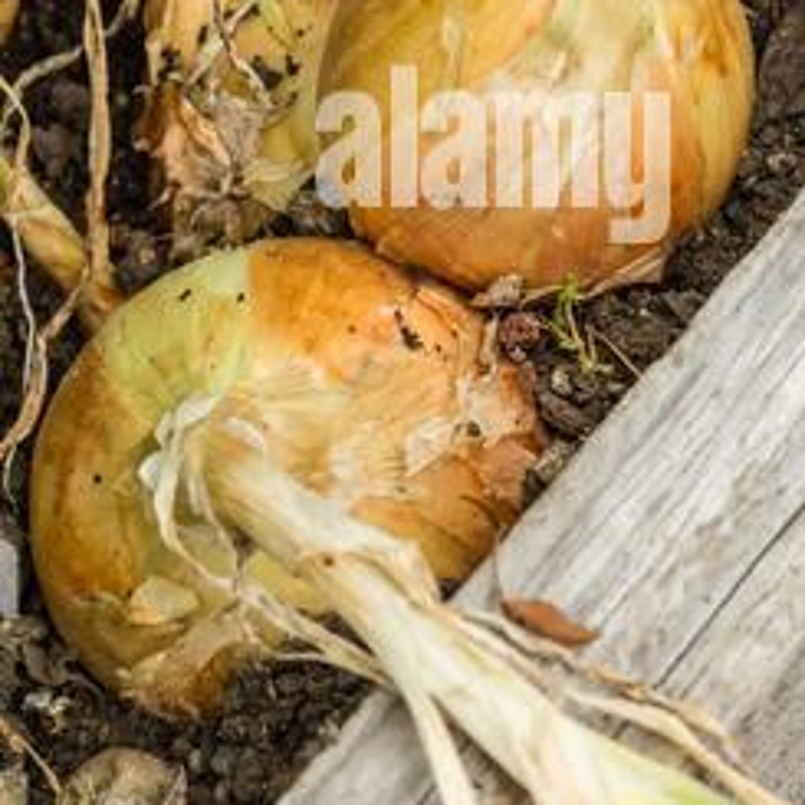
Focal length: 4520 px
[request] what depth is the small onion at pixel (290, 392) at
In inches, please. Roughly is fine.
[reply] ~30 inches
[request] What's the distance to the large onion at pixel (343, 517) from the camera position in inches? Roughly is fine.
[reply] ~29 inches
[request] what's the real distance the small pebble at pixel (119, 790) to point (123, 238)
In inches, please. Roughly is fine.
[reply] ~4 inches
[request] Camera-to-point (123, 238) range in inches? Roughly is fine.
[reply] ~33 inches
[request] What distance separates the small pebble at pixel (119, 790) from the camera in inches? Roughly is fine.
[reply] ~31 inches
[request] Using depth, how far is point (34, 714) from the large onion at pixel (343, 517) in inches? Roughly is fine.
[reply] ~4 inches
